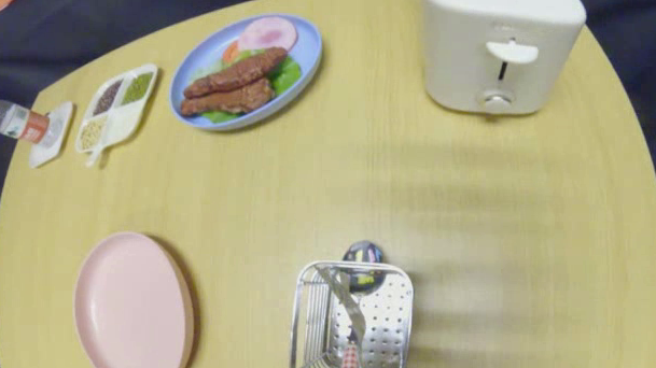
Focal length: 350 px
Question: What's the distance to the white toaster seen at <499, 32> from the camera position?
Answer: Depth: 0.210 m.

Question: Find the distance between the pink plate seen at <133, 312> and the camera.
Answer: That's 0.344 m.

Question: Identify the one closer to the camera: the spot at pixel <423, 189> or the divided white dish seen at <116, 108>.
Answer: The closer one is the spot at pixel <423, 189>.

